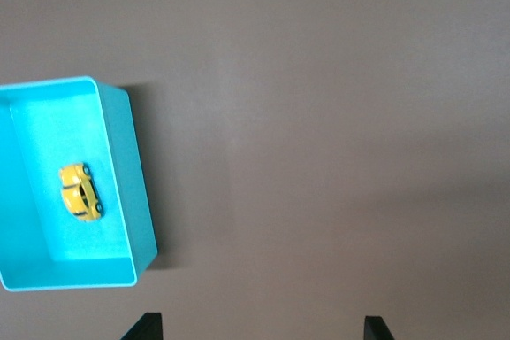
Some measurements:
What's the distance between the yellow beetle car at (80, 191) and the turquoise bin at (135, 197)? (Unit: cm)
The yellow beetle car at (80, 191) and the turquoise bin at (135, 197) sit about 11.5 cm from each other.

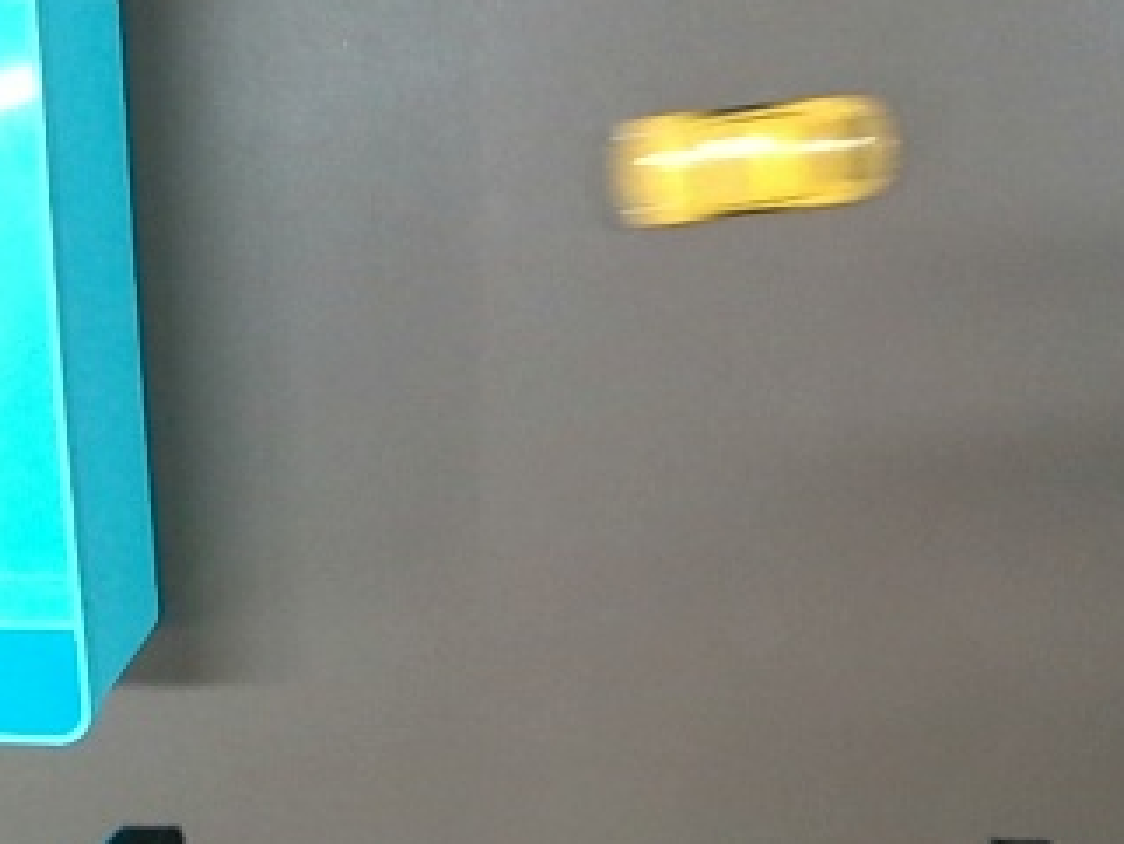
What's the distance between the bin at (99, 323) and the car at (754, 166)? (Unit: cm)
The bin at (99, 323) and the car at (754, 166) sit about 28.6 cm from each other.

